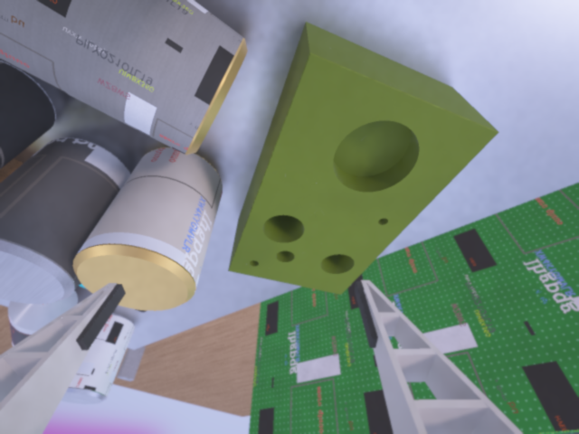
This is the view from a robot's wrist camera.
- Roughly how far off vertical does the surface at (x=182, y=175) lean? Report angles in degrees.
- 0°
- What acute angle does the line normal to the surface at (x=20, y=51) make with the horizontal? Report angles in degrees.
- 72°
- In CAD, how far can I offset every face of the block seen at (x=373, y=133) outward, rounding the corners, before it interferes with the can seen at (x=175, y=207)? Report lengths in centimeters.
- 2 cm
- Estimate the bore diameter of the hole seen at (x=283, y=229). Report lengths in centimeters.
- 3 cm
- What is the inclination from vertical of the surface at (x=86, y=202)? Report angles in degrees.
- 0°
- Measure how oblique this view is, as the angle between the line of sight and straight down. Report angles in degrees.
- 45°
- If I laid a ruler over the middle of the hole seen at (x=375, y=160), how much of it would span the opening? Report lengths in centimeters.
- 5 cm
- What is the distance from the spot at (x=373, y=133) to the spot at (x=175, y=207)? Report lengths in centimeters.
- 14 cm
